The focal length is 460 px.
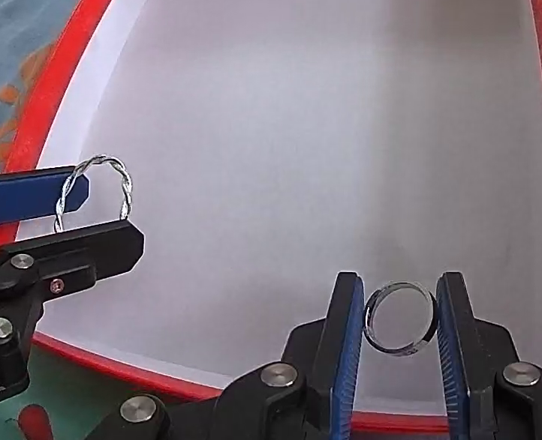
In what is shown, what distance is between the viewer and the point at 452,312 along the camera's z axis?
9.3 centimetres

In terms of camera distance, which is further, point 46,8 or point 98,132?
point 46,8

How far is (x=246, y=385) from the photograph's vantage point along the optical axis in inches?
3.02

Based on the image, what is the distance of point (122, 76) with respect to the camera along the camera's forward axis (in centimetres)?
21.9

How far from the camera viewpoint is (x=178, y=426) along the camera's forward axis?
74 millimetres

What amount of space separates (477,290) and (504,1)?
12.3cm

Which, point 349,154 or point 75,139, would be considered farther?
point 75,139

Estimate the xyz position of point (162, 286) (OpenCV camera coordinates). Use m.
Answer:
(-0.039, 0.024, 0.162)

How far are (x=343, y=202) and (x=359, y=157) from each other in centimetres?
1.8

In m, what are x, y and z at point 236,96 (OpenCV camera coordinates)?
(-0.016, -0.050, 0.187)

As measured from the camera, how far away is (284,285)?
0.15m

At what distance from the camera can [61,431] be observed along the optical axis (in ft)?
0.47

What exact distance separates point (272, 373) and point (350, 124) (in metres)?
0.11

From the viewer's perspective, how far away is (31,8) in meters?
0.30

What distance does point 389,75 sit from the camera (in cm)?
16.5

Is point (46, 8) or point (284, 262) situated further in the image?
point (46, 8)

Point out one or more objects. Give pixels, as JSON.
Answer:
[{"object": "small silver ring", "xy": [398, 347]}]

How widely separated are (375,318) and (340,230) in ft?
0.10
